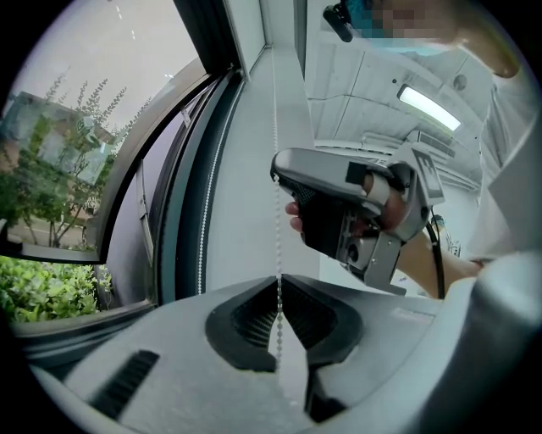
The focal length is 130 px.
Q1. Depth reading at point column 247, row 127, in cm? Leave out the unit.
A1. 30.2

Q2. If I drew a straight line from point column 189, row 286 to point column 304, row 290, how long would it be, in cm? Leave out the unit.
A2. 23.2

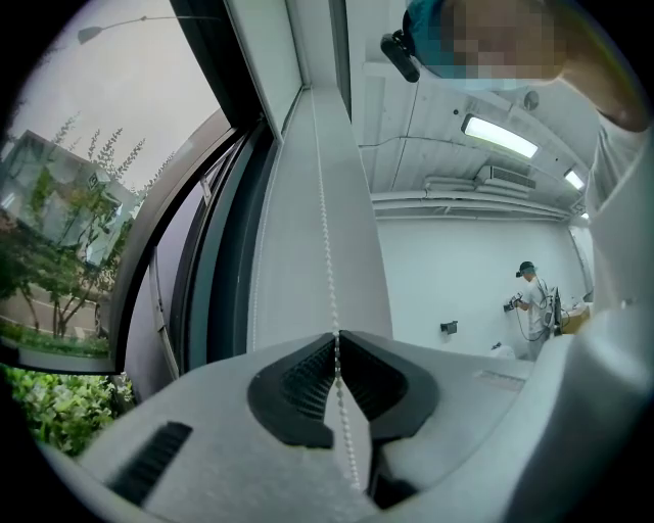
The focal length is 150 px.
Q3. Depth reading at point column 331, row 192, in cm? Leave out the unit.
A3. 29.5

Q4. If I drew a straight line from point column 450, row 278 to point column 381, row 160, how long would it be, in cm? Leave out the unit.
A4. 162.3

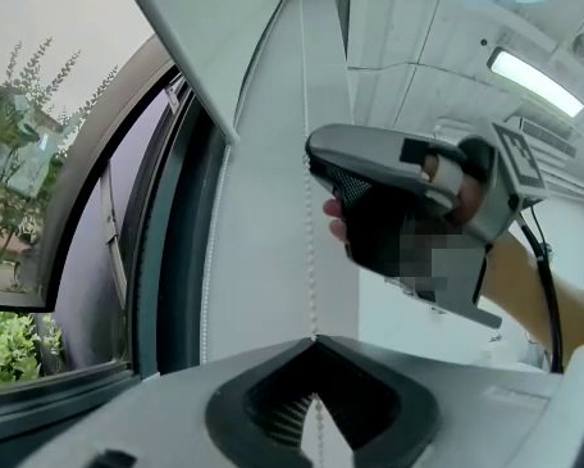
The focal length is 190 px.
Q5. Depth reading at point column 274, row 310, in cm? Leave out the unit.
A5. 24.5

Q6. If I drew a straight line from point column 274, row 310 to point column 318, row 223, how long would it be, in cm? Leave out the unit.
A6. 13.3

